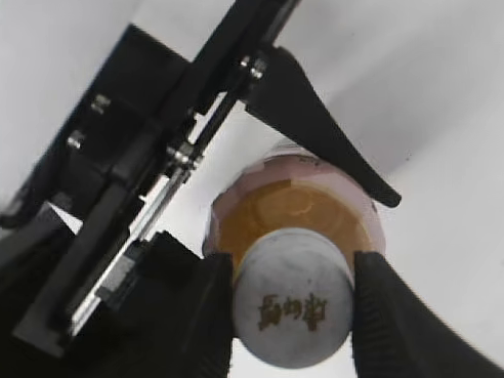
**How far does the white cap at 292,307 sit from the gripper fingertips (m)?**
Distance is 0.007 m.

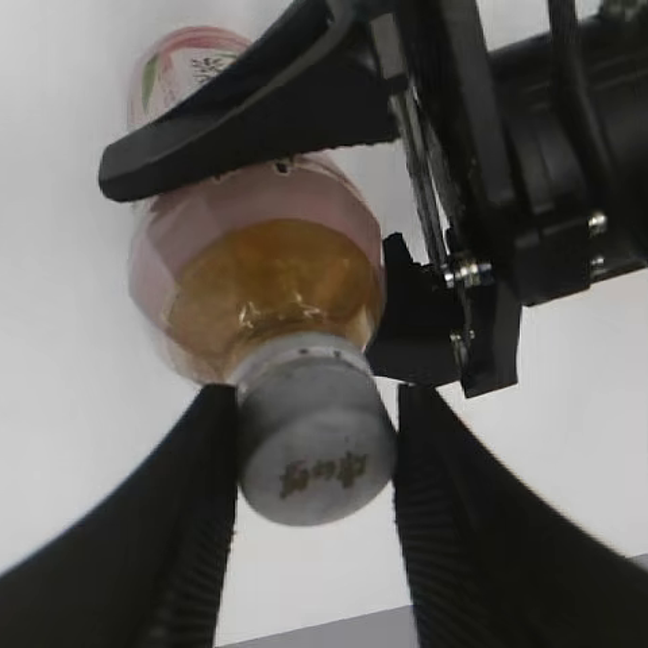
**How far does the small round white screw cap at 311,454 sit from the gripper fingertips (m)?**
Distance is 0.013 m.

